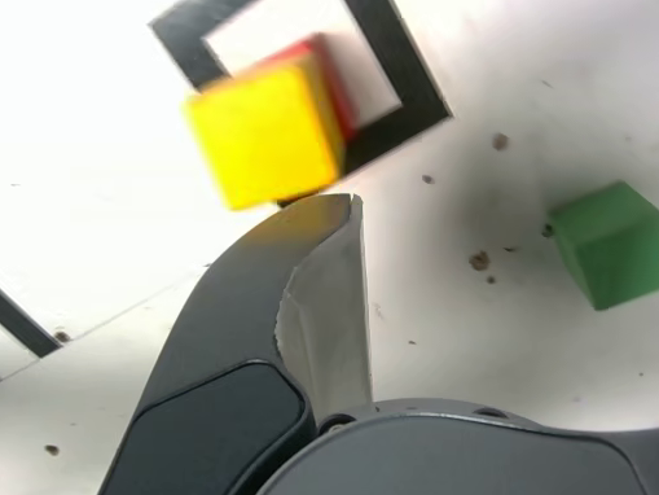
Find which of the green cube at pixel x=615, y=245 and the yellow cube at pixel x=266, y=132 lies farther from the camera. The green cube.
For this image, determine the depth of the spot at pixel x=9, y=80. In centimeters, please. 24.3 cm.
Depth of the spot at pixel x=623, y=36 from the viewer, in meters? 0.214 m.
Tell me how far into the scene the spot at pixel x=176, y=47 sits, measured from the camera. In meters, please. 0.231 m.
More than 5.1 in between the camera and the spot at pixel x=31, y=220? Yes.
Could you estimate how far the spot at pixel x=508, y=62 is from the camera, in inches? 8.8 in.
